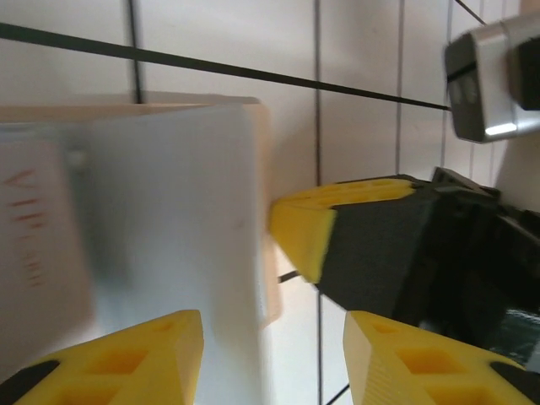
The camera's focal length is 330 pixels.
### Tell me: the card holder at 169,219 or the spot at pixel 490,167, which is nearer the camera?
card holder at 169,219

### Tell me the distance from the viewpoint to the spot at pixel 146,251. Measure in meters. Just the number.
0.111

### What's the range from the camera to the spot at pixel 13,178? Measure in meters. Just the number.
0.084

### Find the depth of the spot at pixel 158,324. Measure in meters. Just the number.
0.081

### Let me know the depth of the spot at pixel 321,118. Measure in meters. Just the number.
0.184

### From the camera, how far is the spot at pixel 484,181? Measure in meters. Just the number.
0.446

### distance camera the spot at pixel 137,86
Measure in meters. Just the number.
0.112

